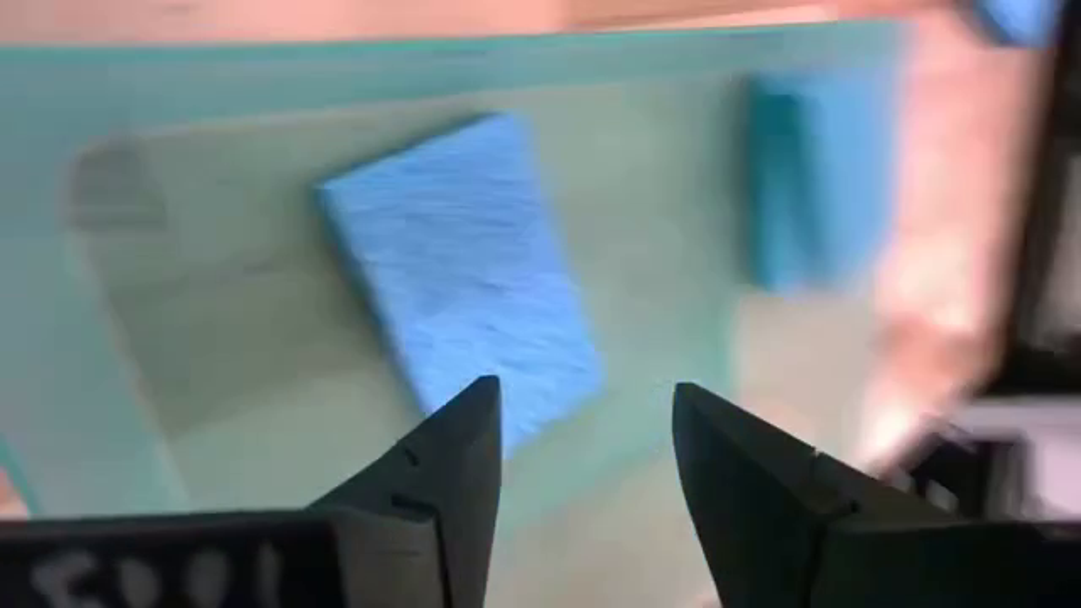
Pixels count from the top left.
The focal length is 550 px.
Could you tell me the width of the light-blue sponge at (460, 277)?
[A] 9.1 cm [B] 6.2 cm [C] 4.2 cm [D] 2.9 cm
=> B
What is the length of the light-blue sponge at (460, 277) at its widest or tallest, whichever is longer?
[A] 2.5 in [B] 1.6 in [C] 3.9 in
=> C
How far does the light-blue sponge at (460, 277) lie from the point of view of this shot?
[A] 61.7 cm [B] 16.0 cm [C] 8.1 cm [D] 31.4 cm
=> B
